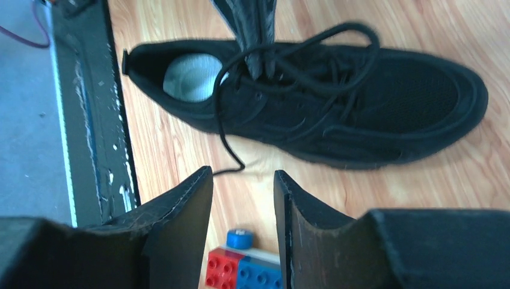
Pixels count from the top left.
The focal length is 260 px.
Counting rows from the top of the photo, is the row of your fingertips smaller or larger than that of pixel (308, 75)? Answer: Larger.
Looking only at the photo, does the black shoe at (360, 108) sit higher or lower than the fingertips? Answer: Higher.
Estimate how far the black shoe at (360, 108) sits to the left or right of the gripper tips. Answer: 8.0 centimetres to the right.
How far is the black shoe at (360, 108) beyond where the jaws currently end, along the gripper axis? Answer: About 5.1 centimetres.
